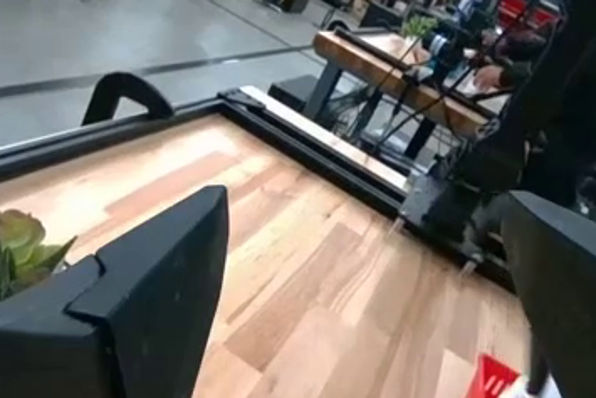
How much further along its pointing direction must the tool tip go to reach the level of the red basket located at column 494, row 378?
0.255 meters
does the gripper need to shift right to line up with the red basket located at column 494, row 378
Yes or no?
yes
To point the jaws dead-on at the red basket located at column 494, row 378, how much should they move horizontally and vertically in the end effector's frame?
0.130 meters right, then 0.297 meters down
